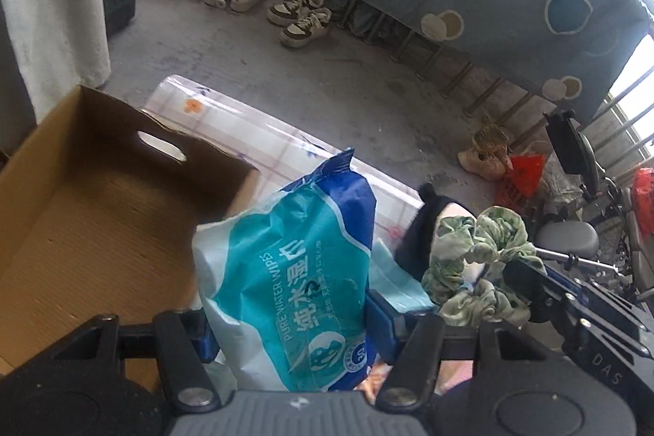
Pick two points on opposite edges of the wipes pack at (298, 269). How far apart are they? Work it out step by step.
Real size ≈ 6.4 cm
Edges: (195, 269), (368, 270)
Size in pixels = √((368 − 195)² + (270 − 269)²) = 173 px
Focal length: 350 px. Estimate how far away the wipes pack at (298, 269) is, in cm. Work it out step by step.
Distance from the camera = focal length × real size ÷ size in pixels = 350 × 6.4 ÷ 173 = 12.9 cm
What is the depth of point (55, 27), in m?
0.624
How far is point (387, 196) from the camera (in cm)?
55.7
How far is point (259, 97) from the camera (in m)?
1.126
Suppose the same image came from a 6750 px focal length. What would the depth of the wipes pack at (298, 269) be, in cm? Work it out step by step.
Distance from the camera = focal length × real size ÷ size in pixels = 6750 × 6.4 ÷ 173 = 249.7 cm
